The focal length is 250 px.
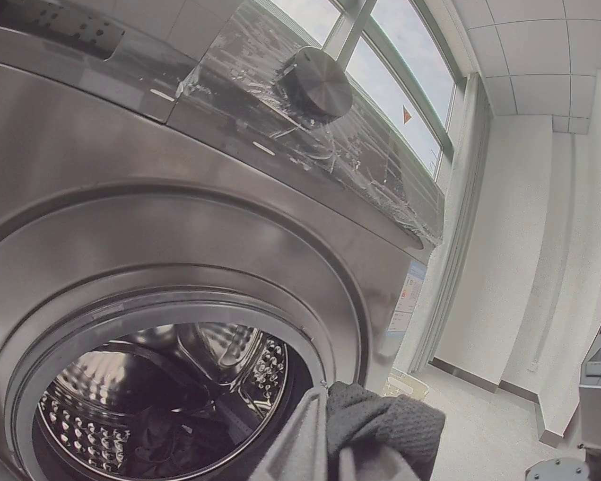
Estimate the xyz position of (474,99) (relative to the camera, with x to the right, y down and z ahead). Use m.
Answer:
(1.557, -1.342, 1.752)

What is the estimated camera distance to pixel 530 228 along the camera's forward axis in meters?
1.663

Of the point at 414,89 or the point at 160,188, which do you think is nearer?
the point at 160,188

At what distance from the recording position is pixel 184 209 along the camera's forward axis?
0.488ft

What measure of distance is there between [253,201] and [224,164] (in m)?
0.032

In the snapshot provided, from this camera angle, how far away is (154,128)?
0.400ft

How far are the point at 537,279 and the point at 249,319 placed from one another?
2.633 metres

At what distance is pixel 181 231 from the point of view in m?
0.151

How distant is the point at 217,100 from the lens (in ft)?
0.445

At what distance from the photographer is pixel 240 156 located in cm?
15.4

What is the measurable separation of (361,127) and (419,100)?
179.4 centimetres

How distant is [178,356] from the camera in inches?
16.76

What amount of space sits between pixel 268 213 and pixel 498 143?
2.987m

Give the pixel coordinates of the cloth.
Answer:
(388, 427)

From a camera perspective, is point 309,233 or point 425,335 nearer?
point 309,233

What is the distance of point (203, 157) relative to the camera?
14.2 centimetres

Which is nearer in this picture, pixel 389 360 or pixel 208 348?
pixel 389 360

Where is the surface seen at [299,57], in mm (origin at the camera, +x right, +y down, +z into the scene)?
(-4, -129, 151)
